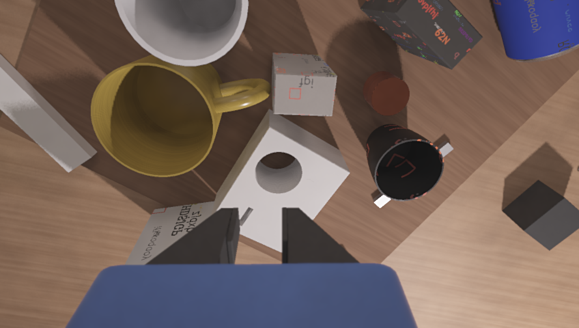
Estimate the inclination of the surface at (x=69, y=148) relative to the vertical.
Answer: 90 deg
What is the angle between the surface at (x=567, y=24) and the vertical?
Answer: 80 deg
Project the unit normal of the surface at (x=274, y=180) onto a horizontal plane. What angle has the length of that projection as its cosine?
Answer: 0 deg
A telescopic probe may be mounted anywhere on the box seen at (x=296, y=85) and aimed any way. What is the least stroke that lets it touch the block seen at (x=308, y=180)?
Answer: 21 mm
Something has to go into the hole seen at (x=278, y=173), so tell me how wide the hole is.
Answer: 38 mm
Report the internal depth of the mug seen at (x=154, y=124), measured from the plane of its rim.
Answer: 70 mm
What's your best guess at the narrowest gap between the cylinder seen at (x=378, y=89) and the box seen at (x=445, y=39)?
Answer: 19 mm
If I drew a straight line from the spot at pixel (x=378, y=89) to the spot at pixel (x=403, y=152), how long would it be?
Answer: 76 mm
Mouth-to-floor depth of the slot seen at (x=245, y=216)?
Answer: 7 mm
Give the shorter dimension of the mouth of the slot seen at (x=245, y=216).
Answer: 5 mm
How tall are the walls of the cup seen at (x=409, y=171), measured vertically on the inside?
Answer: 47 mm
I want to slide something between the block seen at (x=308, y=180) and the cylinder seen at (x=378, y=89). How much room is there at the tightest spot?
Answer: 49 mm
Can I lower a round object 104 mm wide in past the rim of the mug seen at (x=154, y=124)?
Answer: No
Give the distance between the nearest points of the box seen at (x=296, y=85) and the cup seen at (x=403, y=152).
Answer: 59 mm
